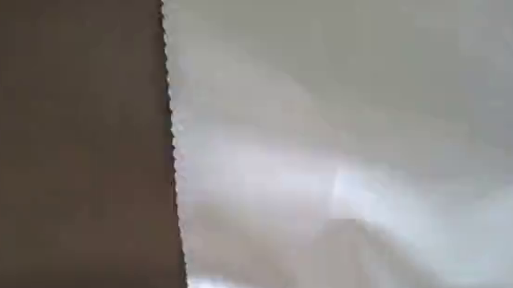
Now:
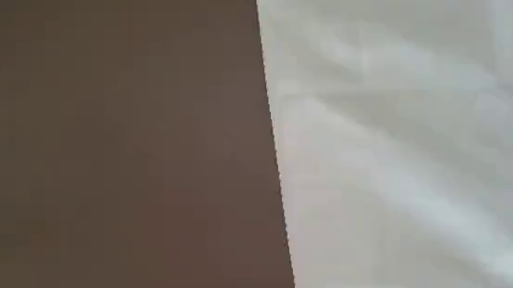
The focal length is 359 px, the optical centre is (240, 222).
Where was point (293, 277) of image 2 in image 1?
[169, 119]
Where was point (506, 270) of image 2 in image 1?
[462, 152]
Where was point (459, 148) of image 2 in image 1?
out of view
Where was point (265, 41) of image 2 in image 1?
out of view
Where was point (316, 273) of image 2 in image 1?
[207, 119]
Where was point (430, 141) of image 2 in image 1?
out of view
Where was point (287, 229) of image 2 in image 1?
[163, 37]
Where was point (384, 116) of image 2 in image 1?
out of view
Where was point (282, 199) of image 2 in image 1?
out of view
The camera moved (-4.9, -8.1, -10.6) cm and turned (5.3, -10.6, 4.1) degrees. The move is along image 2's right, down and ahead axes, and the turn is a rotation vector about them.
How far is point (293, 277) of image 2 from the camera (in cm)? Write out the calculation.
Match in image 1: (169, 119)
Lens distortion: small
Corrected for the turn = (169, 119) rotated by (-5.3, 10.6, -4.1) degrees = (231, 159)
Disparity in y = 159 - 277 = -118 px
Pixels from centre = 159 - 222 = -63 px
Depth = (focal length * move down - pixels from centre * move ahead) / disparity = (359 * (-8.1) - (-63) * (-10.6)) / (-118) = (-2907.9 - 667.8) / (-118) = -3575.7 / (-118) = 30.3 cm
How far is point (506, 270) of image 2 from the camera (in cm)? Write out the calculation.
Match in image 1: (462, 152)
Lens distortion: small
Corrected for the turn = (462, 152) rotated by (-5.3, 10.6, -4.1) degrees = (556, 158)
Disparity in y = 158 - 270 = -112 px
Pixels from centre = 158 - 222 = -64 px
Depth = (focal length * move down - pixels from centre * move ahead) / disparity = (359 * (-8.1) - (-64) * (-10.6)) / (-112) = (-2907.9 - 678.4) / (-112) = -3586.3 / (-112) = 32.0 cm
